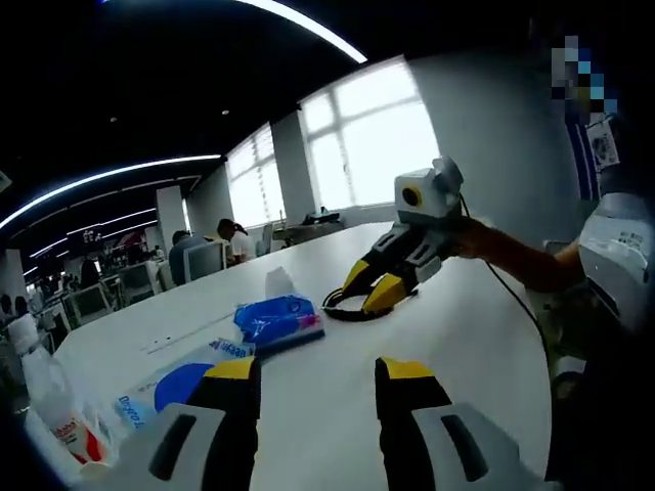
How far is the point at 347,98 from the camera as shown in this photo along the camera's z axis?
2.194m

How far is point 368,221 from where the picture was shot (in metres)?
2.427

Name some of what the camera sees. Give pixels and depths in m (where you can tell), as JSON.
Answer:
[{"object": "black coiled cable", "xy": [353, 309]}, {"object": "white oval worktop", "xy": [461, 338], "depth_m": 0.230}, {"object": "crumpled blue plastic tissue pack", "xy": [274, 319], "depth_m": 0.302}, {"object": "red label", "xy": [93, 446]}]

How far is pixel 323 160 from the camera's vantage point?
2697 mm

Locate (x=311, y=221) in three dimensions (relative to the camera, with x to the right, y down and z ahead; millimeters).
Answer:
(-151, -460, 2641)

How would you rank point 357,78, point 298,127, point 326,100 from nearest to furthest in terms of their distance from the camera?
point 357,78, point 326,100, point 298,127

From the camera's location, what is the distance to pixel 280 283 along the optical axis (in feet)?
1.140

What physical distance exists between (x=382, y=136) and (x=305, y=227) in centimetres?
142.2

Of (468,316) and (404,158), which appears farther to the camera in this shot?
(404,158)

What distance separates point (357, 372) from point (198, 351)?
24.2 centimetres

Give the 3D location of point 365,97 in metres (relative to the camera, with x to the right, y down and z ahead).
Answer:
(0.506, -1.942, 2.044)

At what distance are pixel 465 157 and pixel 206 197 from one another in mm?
5660

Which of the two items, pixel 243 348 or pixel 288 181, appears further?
pixel 288 181

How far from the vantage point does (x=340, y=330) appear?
324mm

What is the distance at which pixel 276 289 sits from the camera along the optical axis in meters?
0.340

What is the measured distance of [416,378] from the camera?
0.248 feet

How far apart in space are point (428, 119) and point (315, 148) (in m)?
1.579

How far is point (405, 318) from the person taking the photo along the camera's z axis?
0.316 metres
